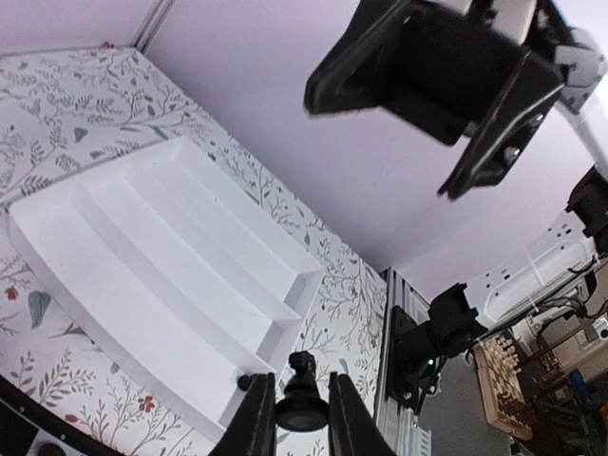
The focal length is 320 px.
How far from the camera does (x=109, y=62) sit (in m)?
0.449

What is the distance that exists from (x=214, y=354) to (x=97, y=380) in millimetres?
114

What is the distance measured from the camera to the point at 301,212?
0.566 metres

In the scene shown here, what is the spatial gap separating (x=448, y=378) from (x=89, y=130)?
0.722 meters

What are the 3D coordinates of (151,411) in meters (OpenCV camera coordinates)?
(-0.116, 0.147, 0.205)

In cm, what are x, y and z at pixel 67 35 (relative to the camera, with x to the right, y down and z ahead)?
(-40.2, -32.3, 39.3)

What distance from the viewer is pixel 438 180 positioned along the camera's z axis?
0.576m

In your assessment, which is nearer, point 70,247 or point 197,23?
point 70,247

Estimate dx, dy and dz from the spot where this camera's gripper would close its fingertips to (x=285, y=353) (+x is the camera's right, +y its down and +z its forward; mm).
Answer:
(-17, 84, 226)

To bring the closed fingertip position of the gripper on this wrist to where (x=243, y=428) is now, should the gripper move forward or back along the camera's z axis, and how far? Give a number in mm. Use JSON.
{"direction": "back", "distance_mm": 31}

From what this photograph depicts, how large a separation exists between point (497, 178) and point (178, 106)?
516 mm

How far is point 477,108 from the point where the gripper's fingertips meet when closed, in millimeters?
150

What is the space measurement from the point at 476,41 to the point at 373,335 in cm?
43.9

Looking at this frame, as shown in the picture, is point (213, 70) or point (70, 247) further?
point (213, 70)

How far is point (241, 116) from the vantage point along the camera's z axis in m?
0.608

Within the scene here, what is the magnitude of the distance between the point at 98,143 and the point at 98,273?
0.179 meters

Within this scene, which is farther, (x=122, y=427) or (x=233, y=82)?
(x=233, y=82)

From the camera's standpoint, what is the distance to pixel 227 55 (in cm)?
56.3

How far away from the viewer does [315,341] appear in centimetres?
38.4

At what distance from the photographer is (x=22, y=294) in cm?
18.5

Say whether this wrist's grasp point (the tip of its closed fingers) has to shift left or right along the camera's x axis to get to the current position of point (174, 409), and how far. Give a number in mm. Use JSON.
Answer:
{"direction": "left", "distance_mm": 99}

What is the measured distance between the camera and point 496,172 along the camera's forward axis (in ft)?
0.427

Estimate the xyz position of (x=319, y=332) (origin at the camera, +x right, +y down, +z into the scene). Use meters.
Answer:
(0.024, 0.140, 0.400)

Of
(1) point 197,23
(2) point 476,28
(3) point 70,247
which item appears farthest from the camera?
(1) point 197,23

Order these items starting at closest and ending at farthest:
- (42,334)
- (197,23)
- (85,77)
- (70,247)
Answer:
(42,334) < (70,247) < (85,77) < (197,23)

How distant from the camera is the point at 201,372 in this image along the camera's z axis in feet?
0.847

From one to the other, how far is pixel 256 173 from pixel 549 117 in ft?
1.868
